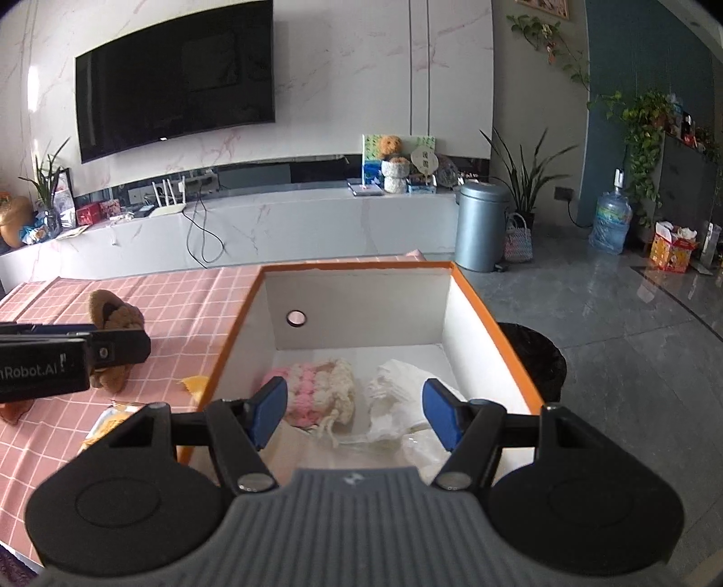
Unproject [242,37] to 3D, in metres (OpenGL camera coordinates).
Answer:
(-0.553, 1.286, -1.182)

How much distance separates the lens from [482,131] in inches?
64.22

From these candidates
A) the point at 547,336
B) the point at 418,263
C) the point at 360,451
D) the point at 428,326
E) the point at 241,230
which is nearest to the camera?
the point at 360,451

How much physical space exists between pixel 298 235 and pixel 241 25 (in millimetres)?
1143

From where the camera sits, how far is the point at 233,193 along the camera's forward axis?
1.674 metres

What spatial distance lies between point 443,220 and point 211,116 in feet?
4.224

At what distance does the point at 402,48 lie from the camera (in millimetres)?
1373

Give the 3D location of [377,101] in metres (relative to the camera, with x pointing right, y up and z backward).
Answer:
(0.107, 1.043, -1.519)

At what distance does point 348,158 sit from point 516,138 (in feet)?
3.319

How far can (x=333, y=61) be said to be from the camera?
1.387 meters

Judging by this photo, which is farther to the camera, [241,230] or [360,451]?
[241,230]

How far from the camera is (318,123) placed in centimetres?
155.1

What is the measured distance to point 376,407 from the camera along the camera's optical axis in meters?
0.297

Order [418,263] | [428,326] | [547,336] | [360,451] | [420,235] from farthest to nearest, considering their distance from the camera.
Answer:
[420,235] > [547,336] > [428,326] > [418,263] > [360,451]

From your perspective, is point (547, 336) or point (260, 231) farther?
point (260, 231)

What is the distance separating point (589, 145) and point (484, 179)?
0.880 m

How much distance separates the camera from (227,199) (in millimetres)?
1626

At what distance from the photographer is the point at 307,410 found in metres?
0.280

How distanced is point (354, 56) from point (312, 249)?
104.5 cm

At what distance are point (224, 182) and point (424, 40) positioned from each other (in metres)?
1.323

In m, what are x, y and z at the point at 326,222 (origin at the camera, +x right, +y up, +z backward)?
(-0.145, 0.388, -1.570)

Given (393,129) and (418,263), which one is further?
(393,129)

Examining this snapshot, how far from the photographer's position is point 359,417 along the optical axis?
1.025 feet
